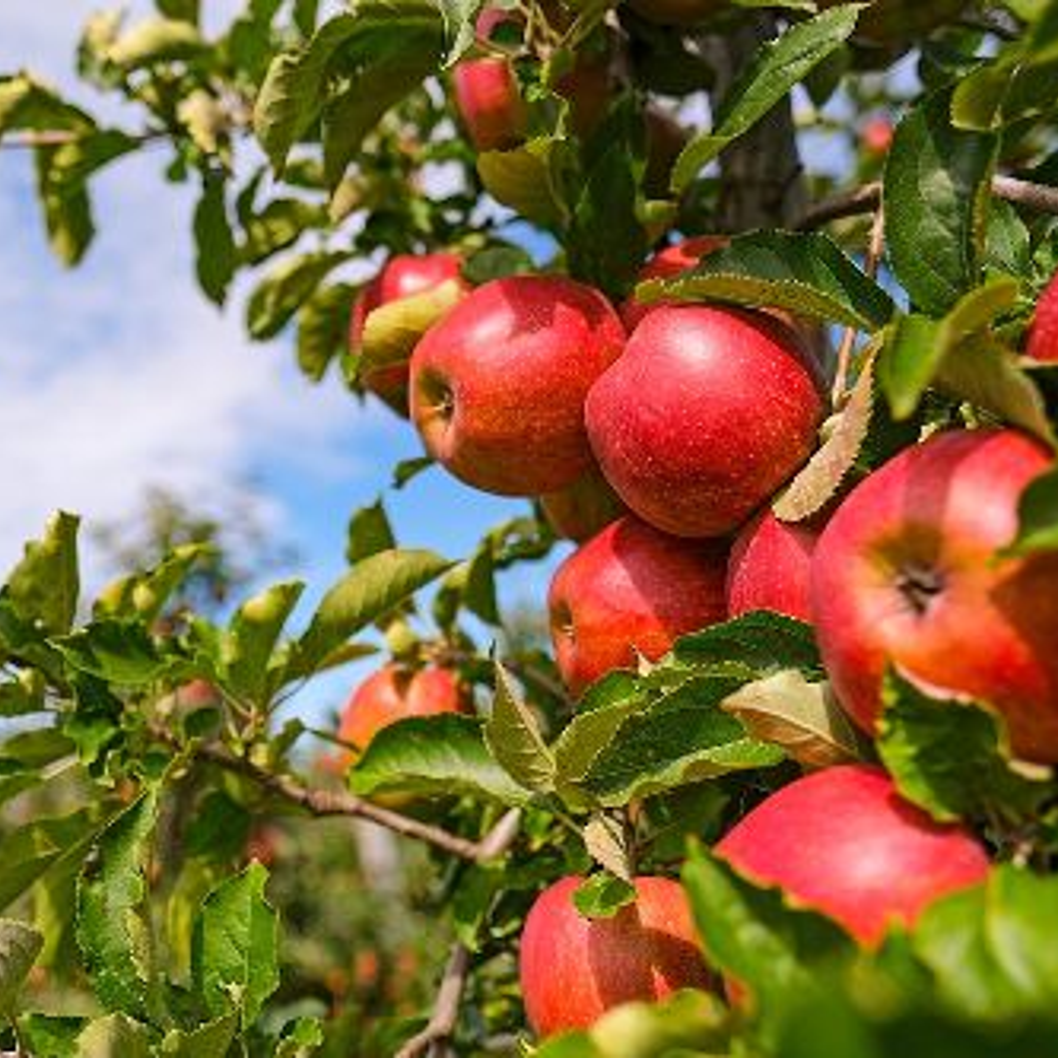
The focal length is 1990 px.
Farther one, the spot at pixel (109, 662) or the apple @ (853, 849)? That would be the spot at pixel (109, 662).
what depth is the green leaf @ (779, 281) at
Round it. Looks like 62cm.
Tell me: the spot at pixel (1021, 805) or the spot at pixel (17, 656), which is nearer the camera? The nearer one is the spot at pixel (1021, 805).
